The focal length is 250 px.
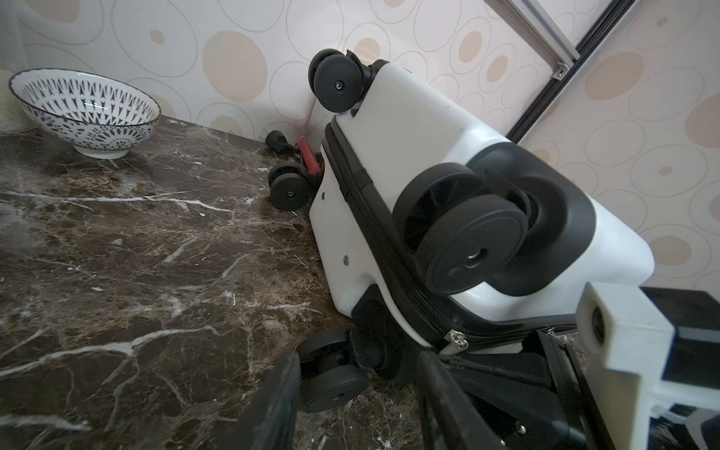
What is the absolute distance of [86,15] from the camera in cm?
34.7

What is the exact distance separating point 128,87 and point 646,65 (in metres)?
1.00

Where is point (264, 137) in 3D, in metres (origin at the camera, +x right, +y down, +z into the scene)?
(-0.197, -0.173, 0.537)

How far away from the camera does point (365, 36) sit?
488 millimetres

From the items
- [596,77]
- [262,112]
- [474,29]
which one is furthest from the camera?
[596,77]

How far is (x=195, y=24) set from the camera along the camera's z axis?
0.39m

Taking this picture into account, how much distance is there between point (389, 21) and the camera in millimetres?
484

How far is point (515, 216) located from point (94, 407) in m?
0.28

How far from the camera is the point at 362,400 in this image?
0.24m

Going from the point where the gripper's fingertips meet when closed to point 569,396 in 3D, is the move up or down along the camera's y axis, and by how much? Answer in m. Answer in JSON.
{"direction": "down", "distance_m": 0.049}

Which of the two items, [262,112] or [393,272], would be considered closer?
[393,272]

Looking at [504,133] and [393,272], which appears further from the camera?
[504,133]

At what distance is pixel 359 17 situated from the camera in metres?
0.46

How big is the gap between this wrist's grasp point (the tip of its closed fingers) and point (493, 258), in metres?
0.10

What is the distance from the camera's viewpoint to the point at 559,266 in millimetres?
162

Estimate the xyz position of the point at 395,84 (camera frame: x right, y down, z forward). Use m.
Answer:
(0.036, -0.123, 0.238)

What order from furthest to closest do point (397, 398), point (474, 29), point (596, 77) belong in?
point (596, 77) > point (474, 29) > point (397, 398)

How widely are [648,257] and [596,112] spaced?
2.168ft

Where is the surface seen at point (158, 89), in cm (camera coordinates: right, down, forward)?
(-33.5, -21.2, 42.4)

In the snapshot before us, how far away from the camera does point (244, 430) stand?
0.201 ft

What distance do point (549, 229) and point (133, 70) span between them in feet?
1.90

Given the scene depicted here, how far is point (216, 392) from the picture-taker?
0.19 metres

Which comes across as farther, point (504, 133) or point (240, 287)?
point (504, 133)

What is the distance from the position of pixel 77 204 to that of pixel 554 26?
0.89m

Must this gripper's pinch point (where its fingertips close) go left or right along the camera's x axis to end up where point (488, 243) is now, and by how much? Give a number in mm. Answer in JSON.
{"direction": "right", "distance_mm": 70}

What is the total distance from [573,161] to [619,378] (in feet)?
2.41

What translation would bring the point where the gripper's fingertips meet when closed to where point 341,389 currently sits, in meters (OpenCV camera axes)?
(-0.012, 0.065, 0.093)
